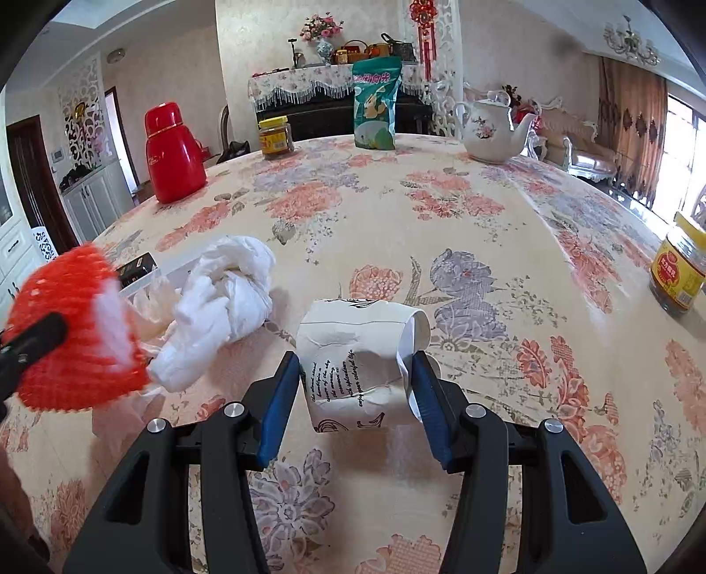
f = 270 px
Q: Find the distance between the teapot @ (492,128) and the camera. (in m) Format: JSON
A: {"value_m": 0.440}
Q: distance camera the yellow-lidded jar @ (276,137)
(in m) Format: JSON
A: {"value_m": 0.587}
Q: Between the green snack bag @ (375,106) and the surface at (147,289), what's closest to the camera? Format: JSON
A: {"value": "surface at (147,289)"}
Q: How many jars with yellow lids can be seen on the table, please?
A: Two jars.
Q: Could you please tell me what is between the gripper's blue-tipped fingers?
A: A white, paper-like cylindrical item with dark printed writing is between the fingers.
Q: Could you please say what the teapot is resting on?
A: The teapot is resting on the table with the floral covering.
